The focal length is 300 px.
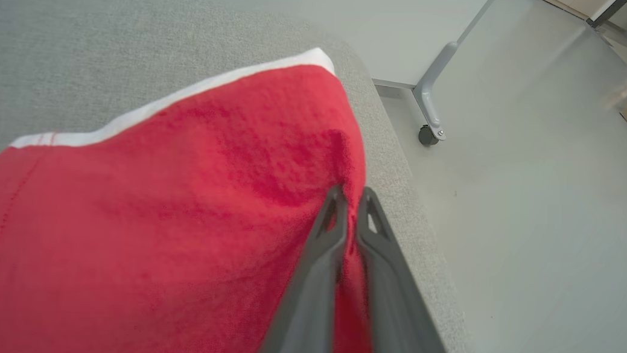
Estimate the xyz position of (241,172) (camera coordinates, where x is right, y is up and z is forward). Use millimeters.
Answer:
(-25, 2, 109)

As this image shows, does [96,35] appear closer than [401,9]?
Yes

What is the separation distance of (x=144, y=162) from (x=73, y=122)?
0.11 metres

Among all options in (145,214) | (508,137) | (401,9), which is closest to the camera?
(145,214)

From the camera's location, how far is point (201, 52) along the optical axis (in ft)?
0.85

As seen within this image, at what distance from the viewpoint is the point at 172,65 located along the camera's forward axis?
0.785ft

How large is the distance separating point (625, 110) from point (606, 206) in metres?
1.11

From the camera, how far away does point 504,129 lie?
1119 mm

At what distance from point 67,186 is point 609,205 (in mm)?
1644

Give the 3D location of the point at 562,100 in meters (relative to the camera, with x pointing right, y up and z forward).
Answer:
(1.372, 0.420, 1.513)

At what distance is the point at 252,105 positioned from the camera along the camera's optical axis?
11.3 centimetres

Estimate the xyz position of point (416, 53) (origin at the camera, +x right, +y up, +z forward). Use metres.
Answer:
(0.266, 0.320, 0.750)

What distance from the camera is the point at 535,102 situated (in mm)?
1375

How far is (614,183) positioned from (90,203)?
185.1 cm

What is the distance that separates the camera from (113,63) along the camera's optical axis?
219mm

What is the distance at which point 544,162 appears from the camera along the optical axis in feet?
3.75

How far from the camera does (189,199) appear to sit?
10.6cm

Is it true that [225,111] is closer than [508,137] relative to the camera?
Yes

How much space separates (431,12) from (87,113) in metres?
0.71

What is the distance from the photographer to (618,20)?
8.456 ft

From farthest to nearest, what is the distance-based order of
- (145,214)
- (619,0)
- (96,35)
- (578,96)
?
(619,0) > (578,96) > (96,35) > (145,214)

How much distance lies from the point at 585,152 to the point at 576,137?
85 mm

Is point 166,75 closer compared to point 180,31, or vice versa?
point 166,75
